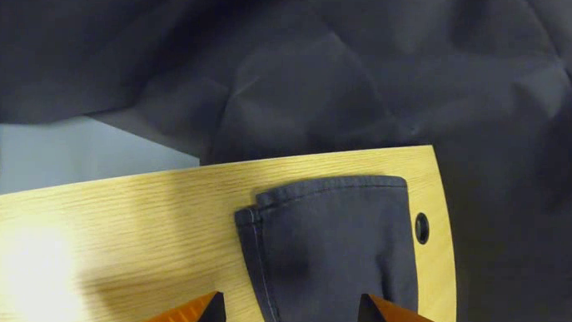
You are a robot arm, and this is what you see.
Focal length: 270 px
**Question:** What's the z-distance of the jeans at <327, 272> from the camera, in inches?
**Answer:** 9.4

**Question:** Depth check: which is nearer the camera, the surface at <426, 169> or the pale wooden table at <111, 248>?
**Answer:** pale wooden table at <111, 248>

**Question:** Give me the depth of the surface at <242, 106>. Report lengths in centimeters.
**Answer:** 67.8

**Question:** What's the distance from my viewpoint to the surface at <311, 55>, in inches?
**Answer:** 20.8

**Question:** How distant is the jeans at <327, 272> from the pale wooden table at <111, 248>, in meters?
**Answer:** 0.199

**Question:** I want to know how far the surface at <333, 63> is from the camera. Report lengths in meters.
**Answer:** 0.529

